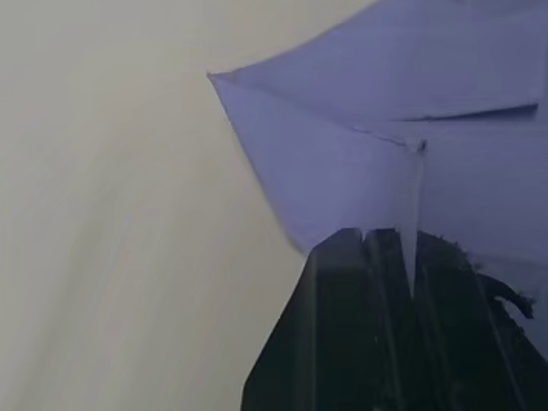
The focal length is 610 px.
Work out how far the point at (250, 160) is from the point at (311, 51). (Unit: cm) roughly 2.6 centimetres
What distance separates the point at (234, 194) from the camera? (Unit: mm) roughly 119 millimetres
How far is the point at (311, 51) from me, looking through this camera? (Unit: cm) roughly 12.2 centimetres
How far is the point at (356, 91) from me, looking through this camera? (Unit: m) roughly 0.113 metres
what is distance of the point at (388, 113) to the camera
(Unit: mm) roughly 110 millimetres
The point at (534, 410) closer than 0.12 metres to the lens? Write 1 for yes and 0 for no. 1
